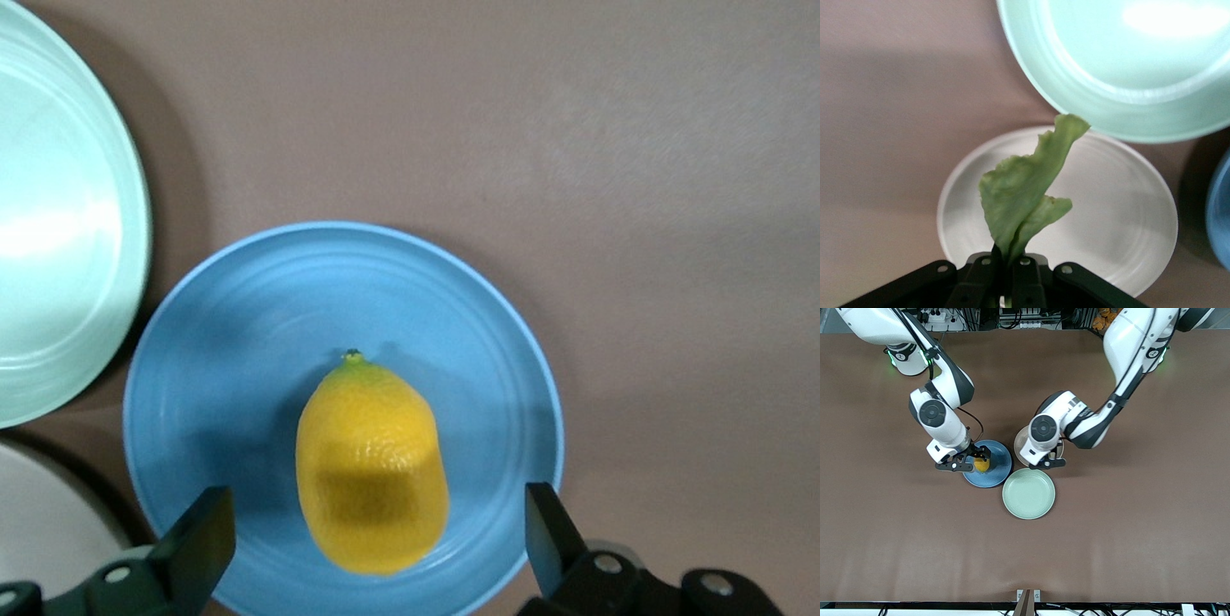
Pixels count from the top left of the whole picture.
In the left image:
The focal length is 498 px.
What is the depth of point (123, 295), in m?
0.22
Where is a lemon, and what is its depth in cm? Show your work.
Pixel: (372, 465)
Endpoints: (348, 354), (388, 575)
Apparent size = sqrt((388 - 348)**2 + (575 - 354)**2) = 225 px
Real size ~ 8.6 cm
Depth = focal length * real size / apparent size = 498 * 8.6 / 225 = 19.0 cm
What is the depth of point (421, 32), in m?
0.21
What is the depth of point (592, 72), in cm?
21.0
